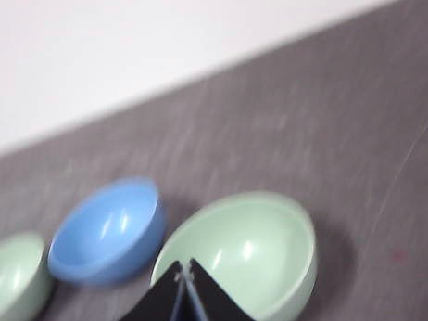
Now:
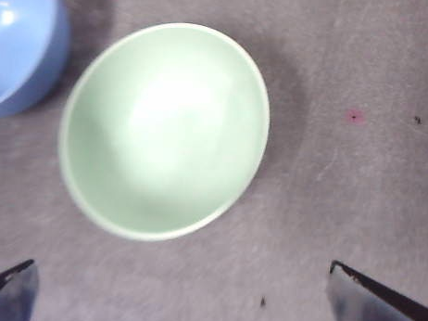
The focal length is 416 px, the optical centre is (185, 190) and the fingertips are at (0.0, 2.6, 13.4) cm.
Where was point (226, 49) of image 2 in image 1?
[282, 213]
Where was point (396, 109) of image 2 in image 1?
out of view
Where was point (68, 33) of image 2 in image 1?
[162, 230]
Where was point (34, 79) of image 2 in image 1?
[135, 249]
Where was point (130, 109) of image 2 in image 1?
[209, 261]
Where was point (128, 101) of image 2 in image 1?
[206, 259]
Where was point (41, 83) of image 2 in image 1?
[139, 256]
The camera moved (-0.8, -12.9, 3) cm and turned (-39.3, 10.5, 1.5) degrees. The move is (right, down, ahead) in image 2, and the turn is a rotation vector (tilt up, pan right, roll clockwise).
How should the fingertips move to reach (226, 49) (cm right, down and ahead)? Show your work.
Match in image 1: (282, 213)
Lens distortion: small
Without the rotation = (282, 213) rotated by (39.3, -10.5, -1.5) degrees = (210, -113)
Shift in y = -113 − 49 = -162 px
Pixels from centre = -113 − 190 = -303 px
Depth = (focal length × move down − pixels from centre × move ahead) / shift = (416 × (-12.9) − (-303) × 3) / (-162) = (-5366.4 − (-909)) / (-162) = -4457.4 / (-162) = 27.5 cm
Right of the camera = (x − centre x) × depth / focal length = (226 − 185) × 27.5 / 416 = 2.7 cm
Down from the camera = (y − centre y) × depth / focal length = (49 − 190) × 27.5 / 416 = -9.3 cm
From the fingertips = (right, down, depth) − fingertips = (2.7, -9.3, 27.5) − (0.0, 2.6, 13.4) = (2.7, -11.9, 14.1) cm
If I closed now, would that point be between the fingertips? no
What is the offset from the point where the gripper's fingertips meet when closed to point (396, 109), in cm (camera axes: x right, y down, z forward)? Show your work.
Match in image 1: out of view, so can't triangulate
Depth ≈ 26.5 cm
Right of the camera ≈ 13.3 cm
Down from the camera ≈ -5.1 cm
From the fingertips = (right, down, depth) − fingertips = (13.3, -5.1, 26.5) − (0.0, 2.6, 13.4) = (13.3, -7.7, 13.1) cm
If I closed now, would that point be between the fingertips? no
